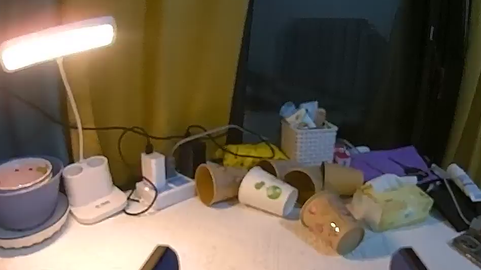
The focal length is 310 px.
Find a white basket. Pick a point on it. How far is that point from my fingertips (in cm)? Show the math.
Where the fingertips would meet: at (281, 250), depth ≈ 13.1 cm
White basket: at (305, 145), depth ≈ 63.5 cm
Forward = object depth − fingertip depth = 63.5 − 13.1 = 50.4 cm
Right of the fingertips ≈ 4.8 cm
Down from the fingertips ≈ -8.4 cm
Distance = √(forward² + right² + down²) = √(50.4² + 4.8² + (-8.4)²) = 51.3 cm
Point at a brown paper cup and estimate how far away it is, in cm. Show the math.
Position in the image: (324, 214)
Opposite edges: (308, 199), (358, 244)
Size in pixels = √((358 − 308)² + (244 − 199)²) = 67 px
Physical size ≈ 9.9 cm
Distance from the camera = focal length × physical size / size in pixels = 310 × 9.9 / 67 = 45.8 cm
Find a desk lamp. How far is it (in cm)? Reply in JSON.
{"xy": [94, 195], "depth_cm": 46.0}
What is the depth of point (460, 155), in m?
1.065
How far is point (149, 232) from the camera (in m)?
0.437
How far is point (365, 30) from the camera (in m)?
0.940
